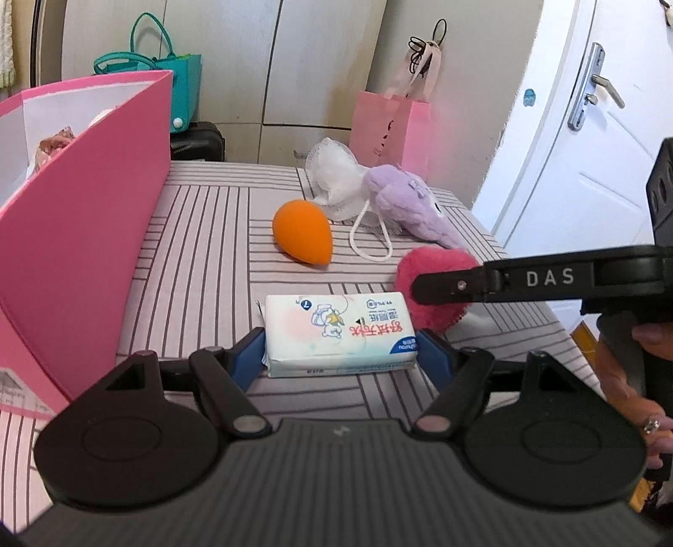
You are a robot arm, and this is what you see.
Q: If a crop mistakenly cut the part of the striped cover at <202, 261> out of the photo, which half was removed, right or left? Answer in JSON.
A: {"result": "left"}
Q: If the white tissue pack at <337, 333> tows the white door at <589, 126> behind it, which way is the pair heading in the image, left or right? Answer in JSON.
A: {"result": "left"}
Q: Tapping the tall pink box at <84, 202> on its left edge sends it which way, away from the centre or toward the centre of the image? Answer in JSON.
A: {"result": "toward the centre"}
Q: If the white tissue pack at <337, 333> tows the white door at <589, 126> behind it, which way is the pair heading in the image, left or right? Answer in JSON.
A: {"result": "left"}
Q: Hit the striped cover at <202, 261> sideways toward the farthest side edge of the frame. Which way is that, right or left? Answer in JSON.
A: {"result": "right"}
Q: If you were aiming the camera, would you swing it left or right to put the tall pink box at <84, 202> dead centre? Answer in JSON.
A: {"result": "left"}
